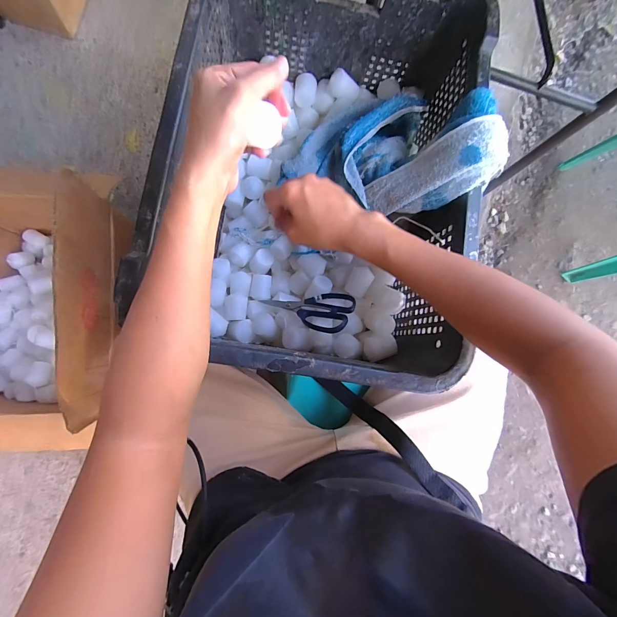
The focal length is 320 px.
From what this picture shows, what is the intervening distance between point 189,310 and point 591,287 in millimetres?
1282

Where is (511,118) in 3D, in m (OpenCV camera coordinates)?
(0.716, -0.669, 1.119)

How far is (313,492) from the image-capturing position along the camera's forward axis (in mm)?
280

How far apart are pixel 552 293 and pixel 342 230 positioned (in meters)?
1.059

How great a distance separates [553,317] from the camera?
0.242 meters

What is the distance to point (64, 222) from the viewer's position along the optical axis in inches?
18.75

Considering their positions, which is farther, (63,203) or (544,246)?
(544,246)

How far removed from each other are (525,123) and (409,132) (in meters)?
0.965

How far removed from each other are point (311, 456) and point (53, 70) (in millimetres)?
1265

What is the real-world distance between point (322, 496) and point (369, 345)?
0.253 m

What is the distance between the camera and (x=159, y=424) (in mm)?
246

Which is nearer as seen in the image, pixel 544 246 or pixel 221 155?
pixel 221 155

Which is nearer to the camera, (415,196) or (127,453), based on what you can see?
(127,453)

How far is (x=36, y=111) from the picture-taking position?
90.1cm

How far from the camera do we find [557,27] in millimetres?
1236

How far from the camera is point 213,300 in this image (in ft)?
1.761

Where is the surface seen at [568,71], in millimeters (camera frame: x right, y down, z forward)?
(984, -897, 1201)

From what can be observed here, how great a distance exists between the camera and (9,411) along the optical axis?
0.624 m

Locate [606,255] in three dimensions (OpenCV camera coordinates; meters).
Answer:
(0.984, -0.173, 1.048)

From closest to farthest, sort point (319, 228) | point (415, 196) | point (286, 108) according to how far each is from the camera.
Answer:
point (286, 108) < point (319, 228) < point (415, 196)

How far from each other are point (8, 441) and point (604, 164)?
190.0cm

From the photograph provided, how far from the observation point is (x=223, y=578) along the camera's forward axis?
206mm

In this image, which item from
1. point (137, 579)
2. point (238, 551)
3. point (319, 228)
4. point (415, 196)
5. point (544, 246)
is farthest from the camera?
point (544, 246)
